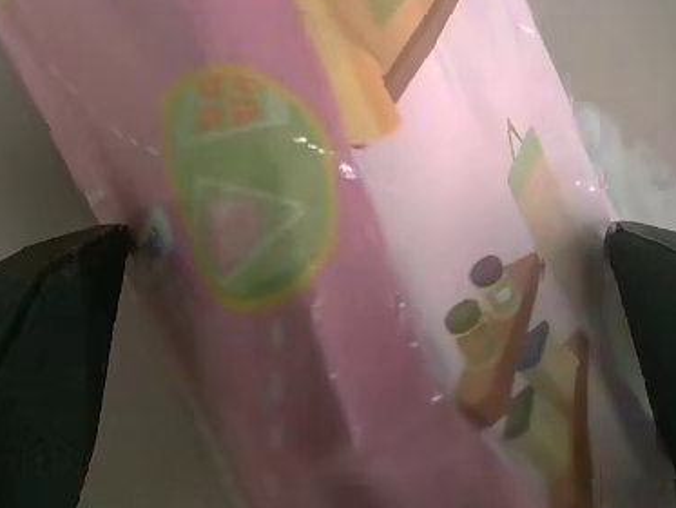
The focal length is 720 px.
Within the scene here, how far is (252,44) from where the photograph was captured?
7.0cm

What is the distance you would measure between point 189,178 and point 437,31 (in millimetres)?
33

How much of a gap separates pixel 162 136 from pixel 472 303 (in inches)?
1.49

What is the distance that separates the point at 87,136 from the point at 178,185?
0.061ft

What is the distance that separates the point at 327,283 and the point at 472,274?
0.061 feet

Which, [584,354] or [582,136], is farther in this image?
[582,136]

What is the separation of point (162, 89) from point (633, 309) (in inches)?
2.59

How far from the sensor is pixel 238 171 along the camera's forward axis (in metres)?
0.07

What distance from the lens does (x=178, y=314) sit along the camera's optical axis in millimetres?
85

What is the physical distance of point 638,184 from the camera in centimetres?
13.2

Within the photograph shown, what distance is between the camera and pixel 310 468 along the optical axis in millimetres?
73

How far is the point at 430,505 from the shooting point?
0.233 feet

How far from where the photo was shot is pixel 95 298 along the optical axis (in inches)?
3.18

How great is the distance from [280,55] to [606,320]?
0.190 feet

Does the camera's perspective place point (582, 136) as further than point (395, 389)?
Yes

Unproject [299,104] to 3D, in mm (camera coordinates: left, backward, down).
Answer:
(4, -70, -15)

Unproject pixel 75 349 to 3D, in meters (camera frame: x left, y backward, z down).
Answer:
(0.028, -0.076, 0.010)

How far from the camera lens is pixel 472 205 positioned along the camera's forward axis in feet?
0.27

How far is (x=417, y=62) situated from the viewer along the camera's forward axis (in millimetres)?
78

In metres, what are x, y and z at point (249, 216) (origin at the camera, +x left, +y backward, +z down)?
(0.009, -0.072, -0.004)

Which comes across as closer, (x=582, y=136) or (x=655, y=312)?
(x=655, y=312)
